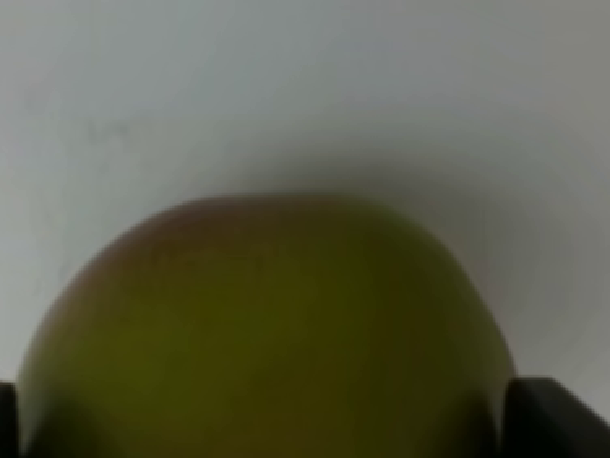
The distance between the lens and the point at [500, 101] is 16.8 centimetres.
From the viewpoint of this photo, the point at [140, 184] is 17.0 centimetres away.
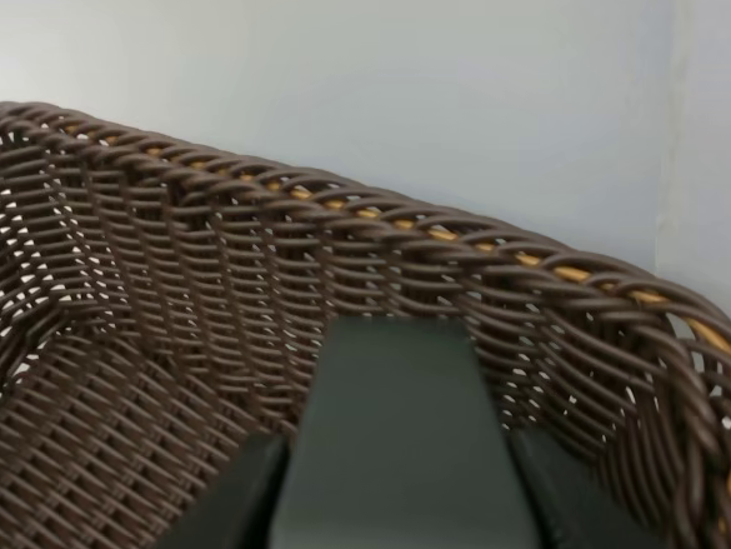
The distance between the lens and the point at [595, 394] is 20.5 centimetres.
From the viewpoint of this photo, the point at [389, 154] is 26.5 centimetres away.
